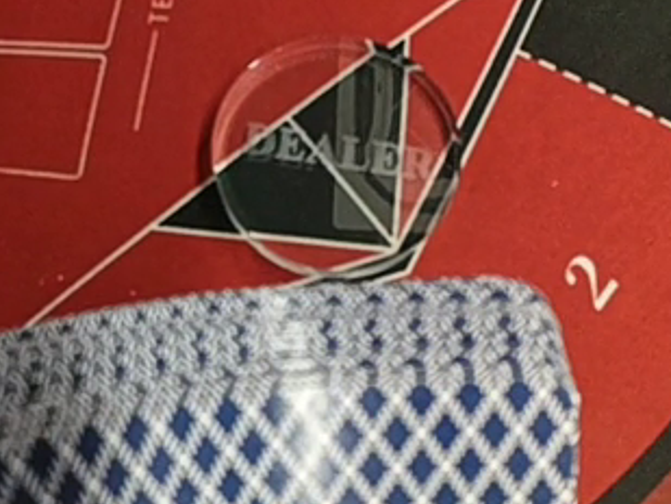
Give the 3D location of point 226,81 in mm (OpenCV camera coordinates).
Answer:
(-28, -44, 184)

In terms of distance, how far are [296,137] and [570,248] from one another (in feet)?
0.24

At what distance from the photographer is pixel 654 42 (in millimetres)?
193

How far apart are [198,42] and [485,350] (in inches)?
5.77

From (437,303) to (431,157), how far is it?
0.11 meters

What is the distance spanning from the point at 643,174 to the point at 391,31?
0.08m

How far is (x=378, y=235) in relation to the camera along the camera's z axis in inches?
6.83

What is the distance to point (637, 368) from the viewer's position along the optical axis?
17.3cm

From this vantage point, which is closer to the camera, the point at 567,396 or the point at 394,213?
the point at 567,396

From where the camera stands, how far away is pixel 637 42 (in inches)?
7.56

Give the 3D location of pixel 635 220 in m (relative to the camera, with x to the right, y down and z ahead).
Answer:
(0.079, -0.008, 0.181)

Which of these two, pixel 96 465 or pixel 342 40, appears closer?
pixel 96 465

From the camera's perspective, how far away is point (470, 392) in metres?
0.06

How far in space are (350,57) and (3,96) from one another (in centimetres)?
9.4

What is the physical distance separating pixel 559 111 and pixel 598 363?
0.218 feet

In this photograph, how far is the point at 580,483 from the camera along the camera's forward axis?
167 mm

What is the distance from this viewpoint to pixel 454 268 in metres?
0.18

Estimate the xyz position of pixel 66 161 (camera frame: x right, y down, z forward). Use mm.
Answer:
(-69, -23, 177)

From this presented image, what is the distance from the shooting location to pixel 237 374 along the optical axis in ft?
0.18

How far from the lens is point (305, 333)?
0.06 metres
